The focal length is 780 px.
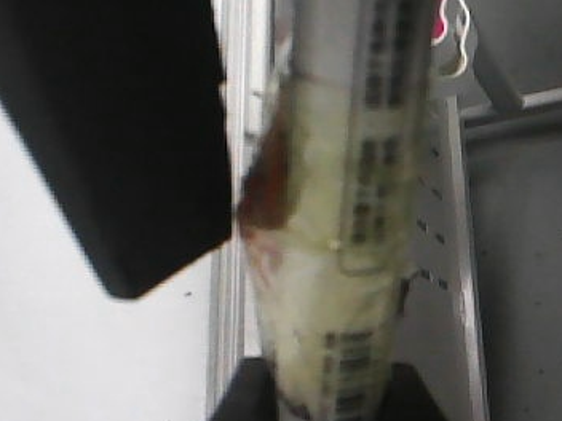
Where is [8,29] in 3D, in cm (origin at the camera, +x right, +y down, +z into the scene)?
(-2.3, -1.6, 7.0)

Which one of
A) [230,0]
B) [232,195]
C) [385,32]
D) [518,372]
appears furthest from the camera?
[518,372]

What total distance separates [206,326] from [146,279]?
0.178m

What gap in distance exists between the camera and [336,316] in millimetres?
89

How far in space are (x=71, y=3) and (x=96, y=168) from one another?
0.016m

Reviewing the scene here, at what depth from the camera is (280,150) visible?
8.5cm

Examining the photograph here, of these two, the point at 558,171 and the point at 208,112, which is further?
the point at 558,171

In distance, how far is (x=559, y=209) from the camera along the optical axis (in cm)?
110.6

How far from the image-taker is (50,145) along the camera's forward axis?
0.078m

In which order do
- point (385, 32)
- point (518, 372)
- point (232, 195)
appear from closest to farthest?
1. point (385, 32)
2. point (232, 195)
3. point (518, 372)

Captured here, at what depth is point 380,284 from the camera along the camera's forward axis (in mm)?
88

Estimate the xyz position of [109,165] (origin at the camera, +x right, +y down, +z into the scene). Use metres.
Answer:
(-0.017, -0.005, 0.079)

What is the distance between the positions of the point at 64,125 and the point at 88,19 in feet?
0.033

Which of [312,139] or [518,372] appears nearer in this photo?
[312,139]

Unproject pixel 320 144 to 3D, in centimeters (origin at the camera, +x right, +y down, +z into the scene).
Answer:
(0.4, -0.7, 8.0)

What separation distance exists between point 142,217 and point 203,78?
0.64 inches

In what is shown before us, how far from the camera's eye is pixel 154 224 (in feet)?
0.280

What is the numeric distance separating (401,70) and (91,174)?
32 mm

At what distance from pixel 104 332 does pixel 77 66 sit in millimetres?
191

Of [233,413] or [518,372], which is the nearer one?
[233,413]

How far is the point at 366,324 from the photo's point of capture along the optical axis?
9.1 cm

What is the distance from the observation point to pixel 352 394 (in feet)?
0.315

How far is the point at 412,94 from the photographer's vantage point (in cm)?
7.7
